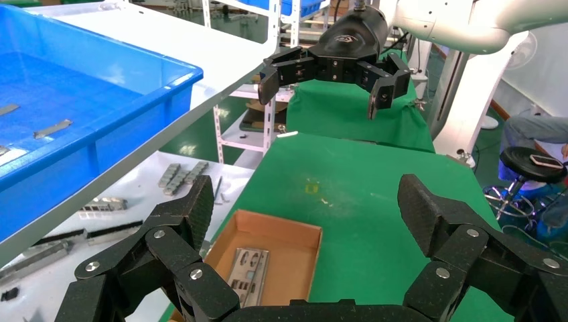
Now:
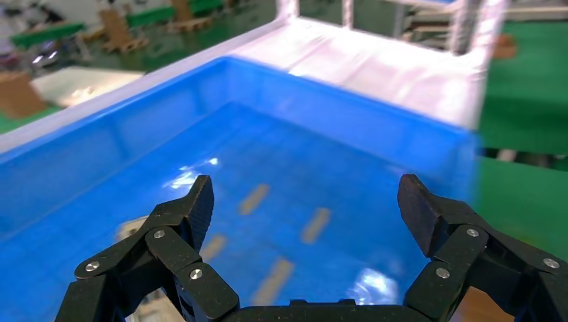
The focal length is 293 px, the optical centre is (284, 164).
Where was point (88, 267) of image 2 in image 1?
on the gripper
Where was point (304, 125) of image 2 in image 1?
[90, 75]
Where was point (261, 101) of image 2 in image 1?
[51, 54]
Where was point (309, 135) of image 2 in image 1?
[92, 82]
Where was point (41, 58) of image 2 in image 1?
out of view
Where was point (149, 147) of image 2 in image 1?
out of view
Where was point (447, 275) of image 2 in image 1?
on the gripper
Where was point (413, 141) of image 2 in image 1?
[167, 79]
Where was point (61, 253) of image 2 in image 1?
out of view
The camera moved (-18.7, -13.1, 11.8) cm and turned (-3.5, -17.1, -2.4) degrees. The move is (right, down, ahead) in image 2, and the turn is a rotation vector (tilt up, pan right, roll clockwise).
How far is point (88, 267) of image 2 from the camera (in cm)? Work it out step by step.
Match in image 1: it moves with the camera, so can't triangulate
Depth ≈ 9.1 cm
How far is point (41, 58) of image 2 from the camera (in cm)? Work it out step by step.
Match in image 1: out of view, so can't triangulate
Depth ≈ 311.6 cm
